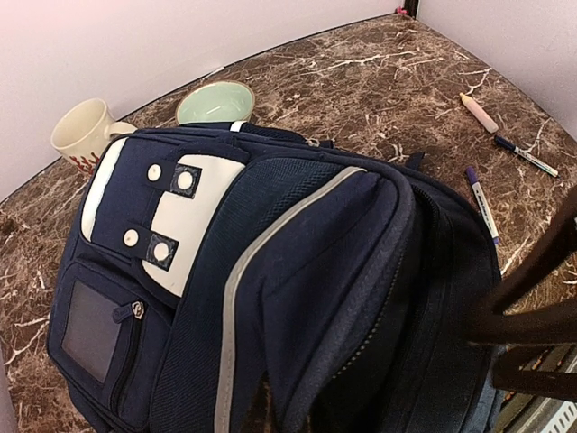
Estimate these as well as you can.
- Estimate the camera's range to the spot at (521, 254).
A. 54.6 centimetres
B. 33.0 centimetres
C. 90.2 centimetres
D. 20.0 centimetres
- B
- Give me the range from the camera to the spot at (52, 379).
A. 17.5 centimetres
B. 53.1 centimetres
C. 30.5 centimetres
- C
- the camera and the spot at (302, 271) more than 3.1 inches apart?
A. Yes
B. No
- A
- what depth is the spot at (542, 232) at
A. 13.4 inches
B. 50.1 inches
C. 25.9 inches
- A
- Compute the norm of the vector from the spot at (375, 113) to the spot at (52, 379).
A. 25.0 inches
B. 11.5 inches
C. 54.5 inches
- A
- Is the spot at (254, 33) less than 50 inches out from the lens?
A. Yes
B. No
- A
